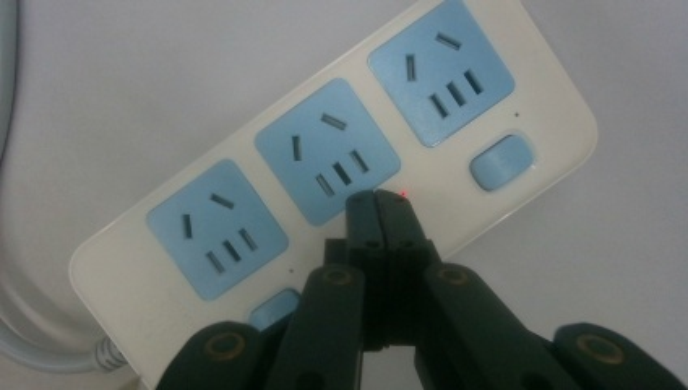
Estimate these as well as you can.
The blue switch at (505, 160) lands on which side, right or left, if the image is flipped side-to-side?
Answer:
left
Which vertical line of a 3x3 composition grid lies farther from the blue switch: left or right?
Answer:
left
